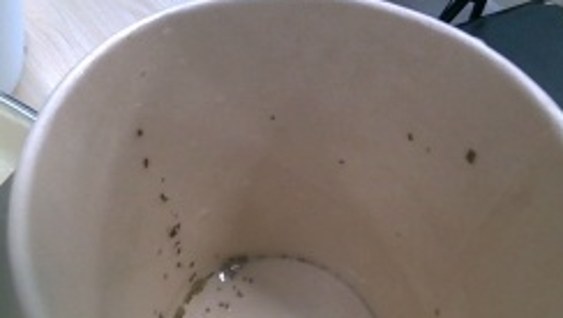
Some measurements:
Question: Tell me the distance from the viewpoint to the point at (552, 44).
Answer: Approximately 99.7 cm.

Question: The point at (121, 12): less than 80 cm from camera? (Y/N)
Answer: Y.

Question: Tell me the distance from the viewpoint to the point at (1, 111).
Answer: Approximately 16.6 cm.

Question: What's the camera depth reading for the point at (42, 49)?
Answer: Approximately 34.2 cm.

Question: Which has the larger depth value, the point at (455, 3) or the point at (8, 109)?
Answer: The point at (455, 3).

Question: 10 cm: is the point at (10, 42) farther than that from the camera? (Y/N)
Answer: Y.

